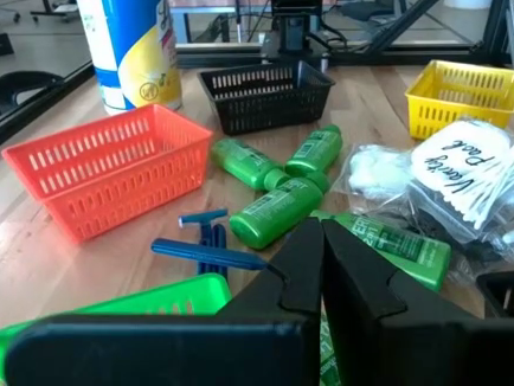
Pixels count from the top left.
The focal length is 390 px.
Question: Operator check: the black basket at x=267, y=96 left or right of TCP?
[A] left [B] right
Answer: A

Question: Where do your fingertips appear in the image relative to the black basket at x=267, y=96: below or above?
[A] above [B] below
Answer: B

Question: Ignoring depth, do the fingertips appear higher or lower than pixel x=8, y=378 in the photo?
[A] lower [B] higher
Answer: B

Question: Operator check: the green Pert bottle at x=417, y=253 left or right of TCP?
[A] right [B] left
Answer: A

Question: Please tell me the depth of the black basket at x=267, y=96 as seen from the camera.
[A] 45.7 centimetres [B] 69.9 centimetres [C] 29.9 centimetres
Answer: A

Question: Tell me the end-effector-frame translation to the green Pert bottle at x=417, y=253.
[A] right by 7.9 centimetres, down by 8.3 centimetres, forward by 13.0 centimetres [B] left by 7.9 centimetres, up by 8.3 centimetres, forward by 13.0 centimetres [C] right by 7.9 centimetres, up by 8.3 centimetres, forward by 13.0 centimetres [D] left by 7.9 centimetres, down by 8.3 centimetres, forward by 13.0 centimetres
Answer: A

